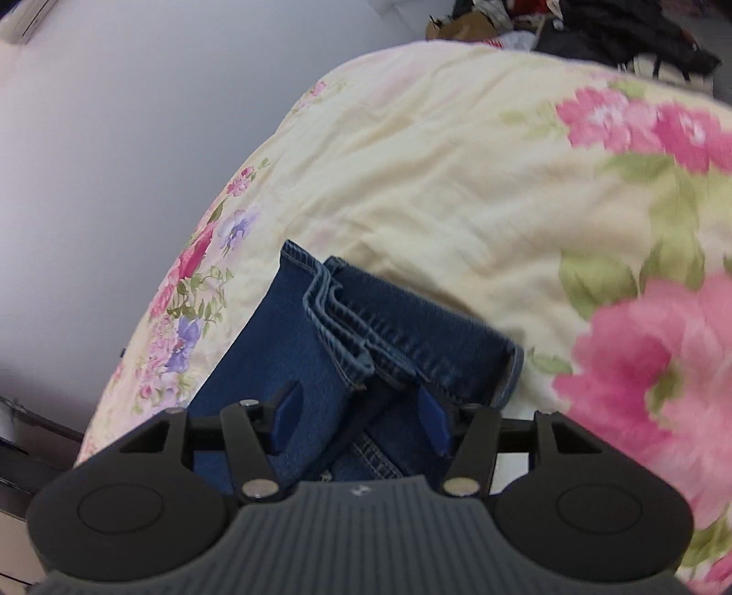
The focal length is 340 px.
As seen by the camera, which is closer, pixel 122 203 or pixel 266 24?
pixel 266 24

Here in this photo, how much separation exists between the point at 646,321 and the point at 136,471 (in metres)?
0.208

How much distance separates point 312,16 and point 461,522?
1.942 m

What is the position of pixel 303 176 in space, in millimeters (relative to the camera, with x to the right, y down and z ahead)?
(-75, -170, 418)

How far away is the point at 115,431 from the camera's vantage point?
577mm

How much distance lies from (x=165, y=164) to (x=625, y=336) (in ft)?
6.091

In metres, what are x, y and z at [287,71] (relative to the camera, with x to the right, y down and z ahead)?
(-0.369, -1.180, 1.391)

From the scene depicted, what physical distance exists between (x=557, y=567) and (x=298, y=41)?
1.904 m

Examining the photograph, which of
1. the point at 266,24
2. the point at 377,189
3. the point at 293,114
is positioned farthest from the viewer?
the point at 266,24

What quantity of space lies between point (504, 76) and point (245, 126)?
5.190 ft

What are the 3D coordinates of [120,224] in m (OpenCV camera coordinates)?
(-1.300, -0.444, 1.473)

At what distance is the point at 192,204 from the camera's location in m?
1.601

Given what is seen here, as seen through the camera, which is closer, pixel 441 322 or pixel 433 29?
pixel 441 322

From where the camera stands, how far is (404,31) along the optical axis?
1455 mm

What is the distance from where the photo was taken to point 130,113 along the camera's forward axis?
1178 millimetres

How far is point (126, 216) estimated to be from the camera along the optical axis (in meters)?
1.464

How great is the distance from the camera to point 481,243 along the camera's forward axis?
21.6 cm

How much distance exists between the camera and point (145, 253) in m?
1.628

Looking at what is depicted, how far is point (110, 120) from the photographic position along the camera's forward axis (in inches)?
44.87

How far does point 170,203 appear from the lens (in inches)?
60.86

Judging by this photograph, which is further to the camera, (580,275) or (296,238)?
(296,238)

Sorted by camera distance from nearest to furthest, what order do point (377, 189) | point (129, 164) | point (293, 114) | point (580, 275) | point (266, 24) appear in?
point (580, 275) → point (377, 189) → point (293, 114) → point (266, 24) → point (129, 164)

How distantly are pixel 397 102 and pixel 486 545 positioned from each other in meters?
0.424
